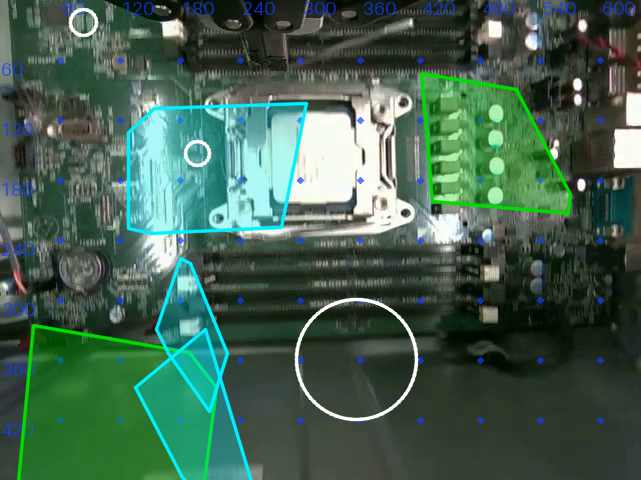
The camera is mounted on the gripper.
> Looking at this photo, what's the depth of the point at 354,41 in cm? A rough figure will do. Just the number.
20
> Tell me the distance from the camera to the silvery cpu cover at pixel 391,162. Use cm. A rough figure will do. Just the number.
20
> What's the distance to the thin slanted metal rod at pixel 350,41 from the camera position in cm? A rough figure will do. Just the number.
20
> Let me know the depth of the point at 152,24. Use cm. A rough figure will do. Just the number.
19
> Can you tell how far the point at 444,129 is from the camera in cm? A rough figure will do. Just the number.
20
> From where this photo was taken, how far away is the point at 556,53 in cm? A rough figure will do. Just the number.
20
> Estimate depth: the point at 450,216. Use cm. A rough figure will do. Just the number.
21
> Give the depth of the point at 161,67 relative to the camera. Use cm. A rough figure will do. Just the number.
19
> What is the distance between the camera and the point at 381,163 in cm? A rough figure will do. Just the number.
20
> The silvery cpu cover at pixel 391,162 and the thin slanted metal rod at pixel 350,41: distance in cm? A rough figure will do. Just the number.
6
